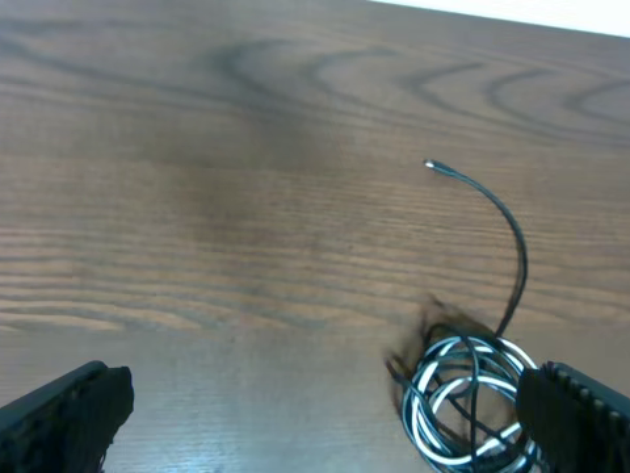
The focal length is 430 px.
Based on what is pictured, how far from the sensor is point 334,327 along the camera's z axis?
1.211ft

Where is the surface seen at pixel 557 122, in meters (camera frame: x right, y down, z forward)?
(0.272, -0.128, 0.468)

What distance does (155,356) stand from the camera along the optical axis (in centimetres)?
34.0

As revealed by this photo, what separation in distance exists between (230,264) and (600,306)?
0.368 m

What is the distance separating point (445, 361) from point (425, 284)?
7.1 centimetres

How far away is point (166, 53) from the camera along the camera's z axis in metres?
0.405

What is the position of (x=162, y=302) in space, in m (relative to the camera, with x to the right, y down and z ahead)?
(-0.124, 0.054, 0.350)

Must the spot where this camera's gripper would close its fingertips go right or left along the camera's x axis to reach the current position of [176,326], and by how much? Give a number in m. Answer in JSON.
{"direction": "left", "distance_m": 0.114}

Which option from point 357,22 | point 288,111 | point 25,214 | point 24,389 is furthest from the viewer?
point 357,22

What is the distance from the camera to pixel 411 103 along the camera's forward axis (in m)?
0.440

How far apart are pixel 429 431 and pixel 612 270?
267 millimetres

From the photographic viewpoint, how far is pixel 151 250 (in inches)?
14.14

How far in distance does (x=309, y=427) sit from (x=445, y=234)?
214mm

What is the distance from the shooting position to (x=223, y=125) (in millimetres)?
397

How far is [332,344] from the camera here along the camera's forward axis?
365 millimetres

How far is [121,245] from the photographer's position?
0.356 metres

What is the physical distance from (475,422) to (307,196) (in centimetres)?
24.6

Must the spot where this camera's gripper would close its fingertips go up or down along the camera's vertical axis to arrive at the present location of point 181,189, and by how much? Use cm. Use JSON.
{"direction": "up", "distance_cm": 7.5}

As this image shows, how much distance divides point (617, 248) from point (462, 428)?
259 mm

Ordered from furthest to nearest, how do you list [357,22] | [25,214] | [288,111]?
[357,22]
[288,111]
[25,214]

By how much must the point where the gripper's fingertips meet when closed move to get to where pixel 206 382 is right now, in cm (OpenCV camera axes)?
(-8.8, 8.3, 24.6)

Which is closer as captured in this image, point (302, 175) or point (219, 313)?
point (219, 313)

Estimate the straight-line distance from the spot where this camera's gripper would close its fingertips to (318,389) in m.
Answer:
0.275

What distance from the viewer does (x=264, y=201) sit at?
0.386 m

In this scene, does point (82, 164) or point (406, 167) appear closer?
point (82, 164)

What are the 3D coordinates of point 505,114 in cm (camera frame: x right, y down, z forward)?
(20.9, -13.3, 45.8)

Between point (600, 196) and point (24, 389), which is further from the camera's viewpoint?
point (600, 196)
